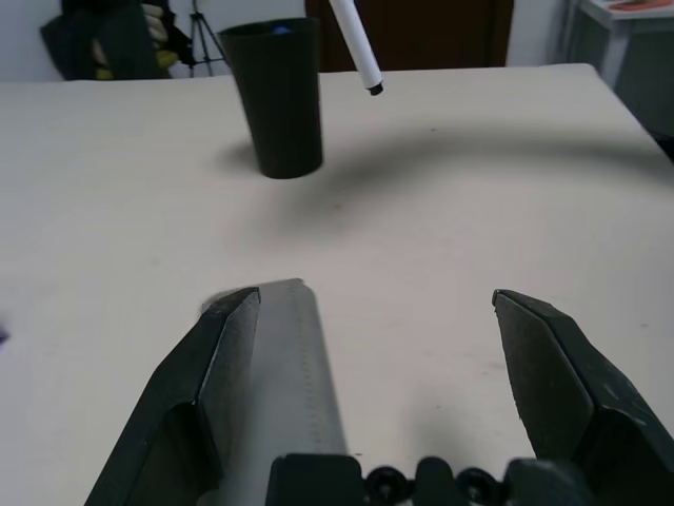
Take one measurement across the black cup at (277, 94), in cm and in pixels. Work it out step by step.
Real span ≈ 13.1 cm
Edge pixels: (267, 21), (289, 178)
Span in pixels = √((289 - 267)² + (178 - 21)²) = 159 px
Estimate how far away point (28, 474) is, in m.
0.166
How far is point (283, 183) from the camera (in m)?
0.352
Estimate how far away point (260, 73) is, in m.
0.298
